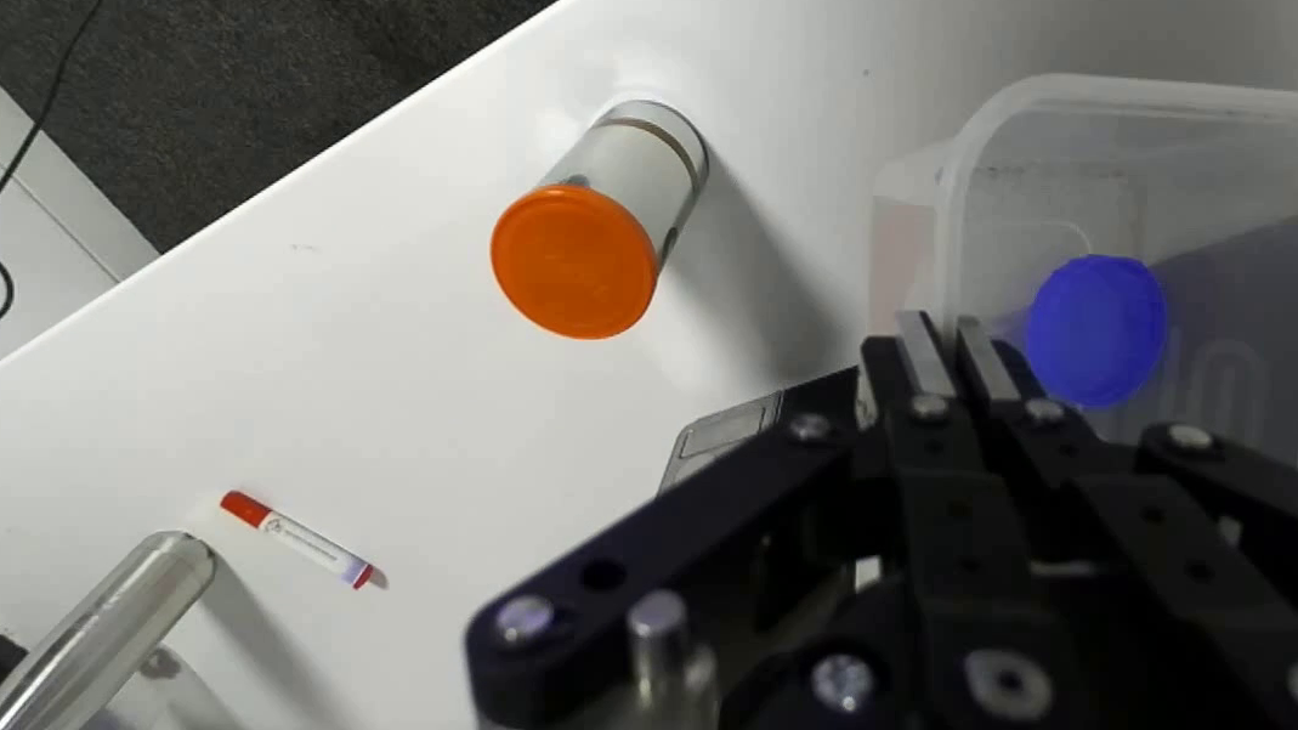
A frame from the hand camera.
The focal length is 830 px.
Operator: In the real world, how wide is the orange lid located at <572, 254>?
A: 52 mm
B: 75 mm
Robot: B
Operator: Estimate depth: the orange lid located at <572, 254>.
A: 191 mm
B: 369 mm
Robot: B
